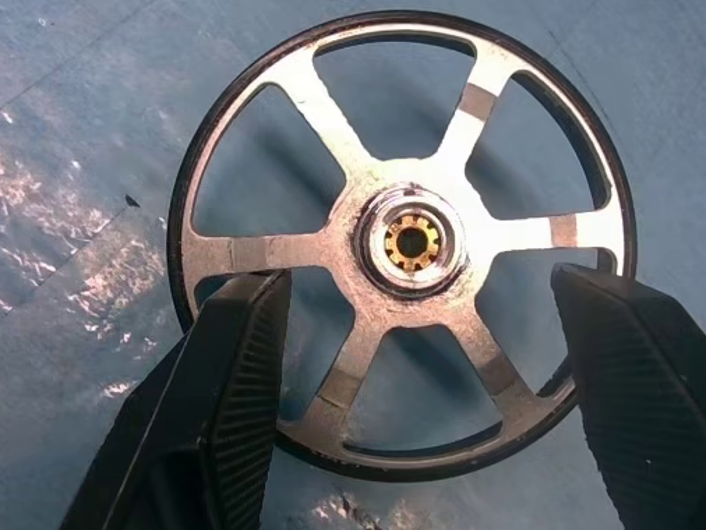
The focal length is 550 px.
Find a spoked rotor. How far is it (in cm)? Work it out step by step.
Location: (410, 240)
Edge pixels: (257, 60), (556, 421)
Span in the image = sqrt((556 - 257)^2 + (421 - 60)^2) = 469 px
Real span ≈ 8.6 cm
Depth = focal length * real span / span in the image = 550 * 8.6 / 469 = 10.1 cm
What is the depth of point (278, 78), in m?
0.099
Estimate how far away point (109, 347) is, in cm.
11.2
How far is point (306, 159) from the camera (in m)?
0.135
